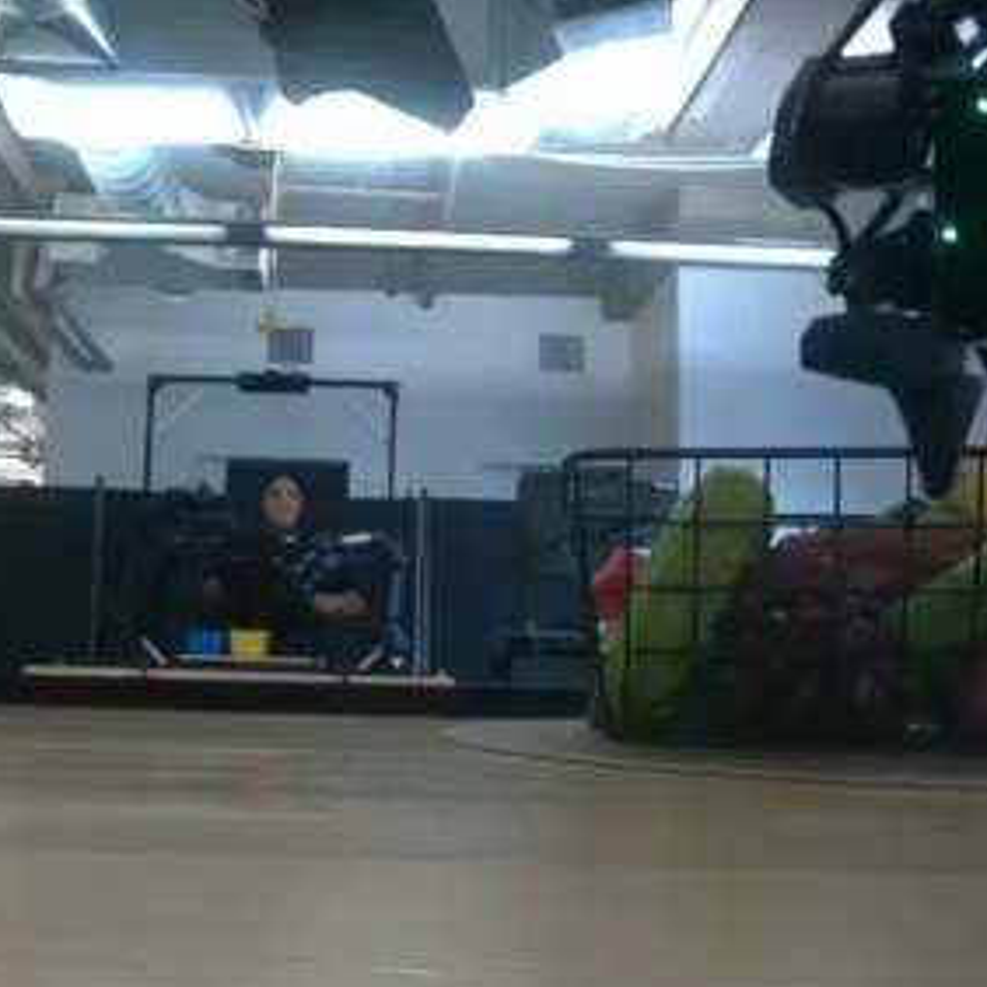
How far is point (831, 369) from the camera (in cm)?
55.6
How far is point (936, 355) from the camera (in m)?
0.534
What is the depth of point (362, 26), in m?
0.486
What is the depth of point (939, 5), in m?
0.528
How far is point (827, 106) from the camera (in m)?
0.574
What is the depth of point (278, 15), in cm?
52.1
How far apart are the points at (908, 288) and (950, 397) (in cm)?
6.7
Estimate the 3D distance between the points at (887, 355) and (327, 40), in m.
0.289
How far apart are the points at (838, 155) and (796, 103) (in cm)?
3.6
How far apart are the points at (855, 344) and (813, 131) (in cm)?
12.3
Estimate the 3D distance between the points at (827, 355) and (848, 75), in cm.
14.8
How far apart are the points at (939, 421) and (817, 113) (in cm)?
16.7
